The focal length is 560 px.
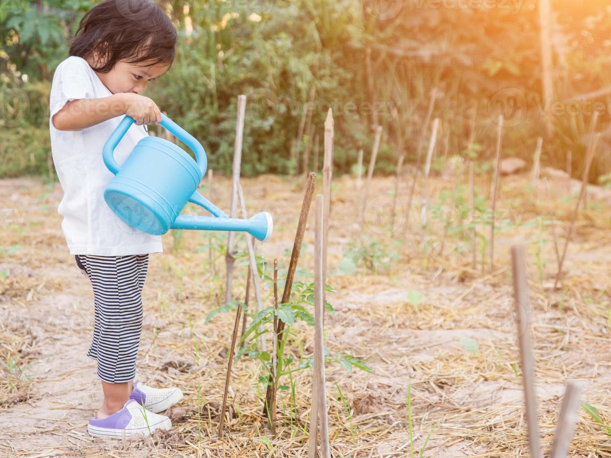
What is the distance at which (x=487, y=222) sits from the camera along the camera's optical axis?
3110 mm

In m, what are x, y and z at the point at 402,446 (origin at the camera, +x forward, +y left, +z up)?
(1.42, -0.24, -0.55)

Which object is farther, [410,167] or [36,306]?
[410,167]

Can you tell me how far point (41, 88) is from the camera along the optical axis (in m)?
5.69

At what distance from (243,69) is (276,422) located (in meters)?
4.98

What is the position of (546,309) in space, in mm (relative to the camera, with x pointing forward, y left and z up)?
(2556, -1084, -363)

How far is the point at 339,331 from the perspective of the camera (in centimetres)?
224

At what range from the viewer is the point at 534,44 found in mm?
6700

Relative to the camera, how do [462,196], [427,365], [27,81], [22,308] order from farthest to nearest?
[27,81], [462,196], [22,308], [427,365]

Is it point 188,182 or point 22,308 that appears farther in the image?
point 22,308

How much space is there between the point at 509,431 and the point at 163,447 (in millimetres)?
893

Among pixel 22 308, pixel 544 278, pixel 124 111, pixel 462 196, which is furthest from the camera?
pixel 462 196

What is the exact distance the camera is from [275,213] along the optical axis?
4.51 metres

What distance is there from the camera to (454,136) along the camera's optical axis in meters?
6.99

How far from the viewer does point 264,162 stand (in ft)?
20.3

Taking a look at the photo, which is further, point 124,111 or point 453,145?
point 453,145

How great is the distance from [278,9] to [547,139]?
3339mm

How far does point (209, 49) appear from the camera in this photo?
20.0ft

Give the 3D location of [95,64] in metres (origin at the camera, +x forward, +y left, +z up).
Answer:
(1.40, 0.53, 0.41)

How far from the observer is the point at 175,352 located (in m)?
2.01

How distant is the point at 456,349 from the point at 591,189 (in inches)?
162

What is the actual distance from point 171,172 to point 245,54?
5.05m

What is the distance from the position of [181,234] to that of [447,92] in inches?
192
